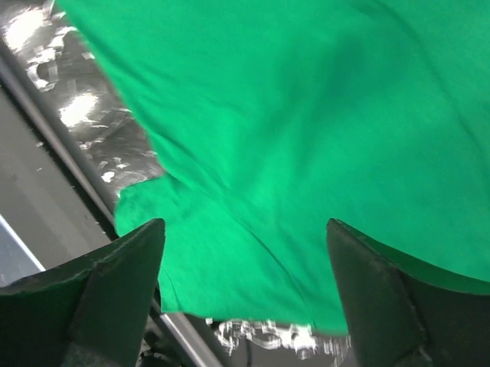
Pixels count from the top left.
**if the hand moves 20 cm straight ahead, does it still fall short of the green cloth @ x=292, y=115**
Nope.

**Is the green cloth within 5 cm of the gripper's line of approach?**
Yep.

